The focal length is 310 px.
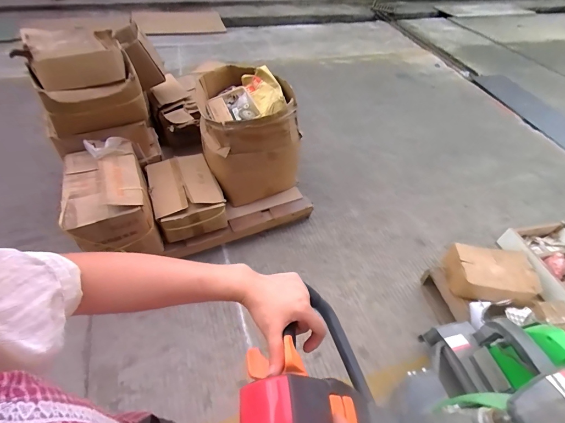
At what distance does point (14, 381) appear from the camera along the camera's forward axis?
20.5 cm

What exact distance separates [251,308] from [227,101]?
1.36m

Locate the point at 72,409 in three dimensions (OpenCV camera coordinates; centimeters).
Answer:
(-15.4, 14.5, 22.9)

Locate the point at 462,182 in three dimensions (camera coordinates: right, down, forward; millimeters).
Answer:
(1213, -193, 2086)

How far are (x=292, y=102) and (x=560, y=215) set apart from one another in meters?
1.88

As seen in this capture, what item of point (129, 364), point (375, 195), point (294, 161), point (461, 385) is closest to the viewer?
point (461, 385)

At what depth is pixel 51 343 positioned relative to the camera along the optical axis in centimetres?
28.2

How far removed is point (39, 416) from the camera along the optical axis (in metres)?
0.20

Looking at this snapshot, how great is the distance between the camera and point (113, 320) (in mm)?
1366

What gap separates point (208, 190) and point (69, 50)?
2.671 feet

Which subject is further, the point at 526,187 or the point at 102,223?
the point at 526,187

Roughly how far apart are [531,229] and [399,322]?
81.9 centimetres

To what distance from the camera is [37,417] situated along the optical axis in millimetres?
204

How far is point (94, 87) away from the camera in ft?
4.32

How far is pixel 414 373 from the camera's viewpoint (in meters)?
1.12

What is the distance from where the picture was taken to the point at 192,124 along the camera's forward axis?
71.84 inches

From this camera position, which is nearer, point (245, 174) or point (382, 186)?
point (245, 174)

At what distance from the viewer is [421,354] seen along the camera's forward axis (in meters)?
1.32

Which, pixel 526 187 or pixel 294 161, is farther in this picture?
pixel 526 187

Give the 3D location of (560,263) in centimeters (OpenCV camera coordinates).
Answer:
(122.6, 23.0, 136.4)

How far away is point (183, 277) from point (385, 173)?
6.487 feet

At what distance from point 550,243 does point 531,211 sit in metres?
0.54

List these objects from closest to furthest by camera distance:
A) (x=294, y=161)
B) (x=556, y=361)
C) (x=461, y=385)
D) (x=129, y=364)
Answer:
(x=556, y=361) < (x=461, y=385) < (x=129, y=364) < (x=294, y=161)
